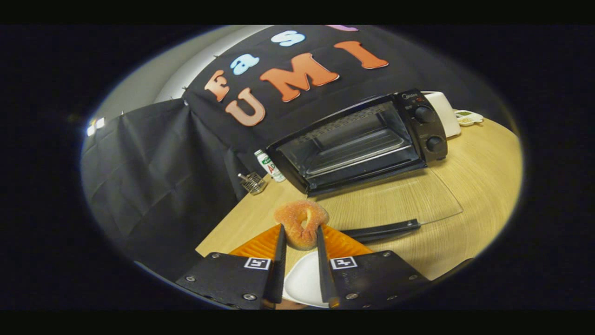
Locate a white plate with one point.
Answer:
(301, 282)

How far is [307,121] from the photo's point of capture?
83.0cm

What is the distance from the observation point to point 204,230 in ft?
2.71

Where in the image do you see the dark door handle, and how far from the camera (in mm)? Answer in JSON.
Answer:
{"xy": [381, 230], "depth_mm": 163}

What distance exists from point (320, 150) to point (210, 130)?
42.31 inches

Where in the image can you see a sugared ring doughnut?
(300, 224)

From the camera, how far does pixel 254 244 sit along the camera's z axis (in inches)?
4.01

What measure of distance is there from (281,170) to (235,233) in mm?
333

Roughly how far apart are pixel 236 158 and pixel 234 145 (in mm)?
122

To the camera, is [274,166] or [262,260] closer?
[262,260]

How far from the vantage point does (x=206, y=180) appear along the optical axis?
0.97m

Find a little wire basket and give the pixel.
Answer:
[253, 183]

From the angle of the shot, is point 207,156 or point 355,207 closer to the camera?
point 355,207

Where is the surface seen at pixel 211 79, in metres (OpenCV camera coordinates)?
(-0.692, -0.829, 0.791)

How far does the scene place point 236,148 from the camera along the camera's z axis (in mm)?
1162

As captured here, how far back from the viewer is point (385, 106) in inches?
7.74

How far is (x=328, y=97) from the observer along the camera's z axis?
0.69m

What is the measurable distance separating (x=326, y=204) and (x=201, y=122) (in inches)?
50.76

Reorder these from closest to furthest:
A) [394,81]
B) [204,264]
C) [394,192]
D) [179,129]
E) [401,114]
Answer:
1. [204,264]
2. [401,114]
3. [394,192]
4. [394,81]
5. [179,129]

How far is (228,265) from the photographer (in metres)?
0.06

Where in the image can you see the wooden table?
[479, 186]

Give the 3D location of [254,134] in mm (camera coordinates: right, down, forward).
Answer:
(-340, -320, 1019)

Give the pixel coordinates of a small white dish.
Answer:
[469, 117]
